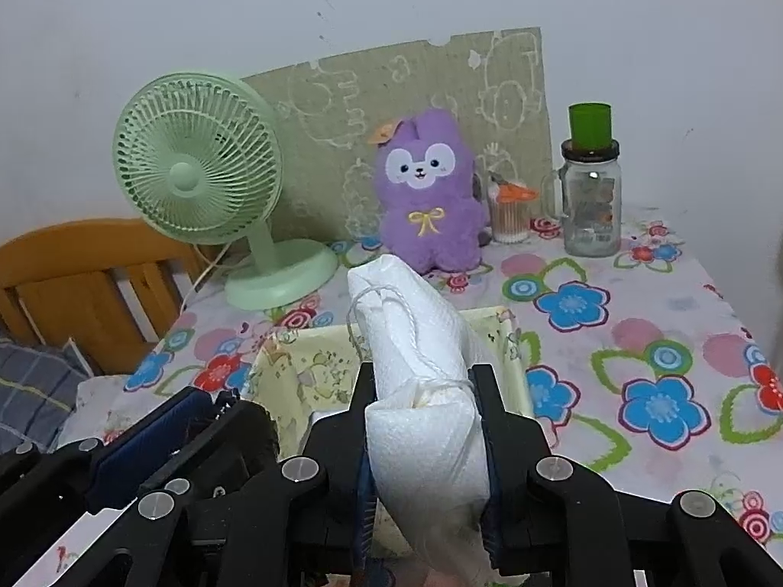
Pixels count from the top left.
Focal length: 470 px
<question>Against the purple plush at (434, 217), is the green lid at (587, 117) positioned right or left in this shot?
1: right 2: left</question>
<answer>1</answer>
<question>Estimate the width of the purple plush at (434, 217): is it below 7.5 inches?
1: Yes 2: No</question>
<answer>1</answer>
<question>To drag the green lid at (587, 117) across to the purple plush at (434, 217), does it go up or down in the image?
1: up 2: down</question>
<answer>2</answer>
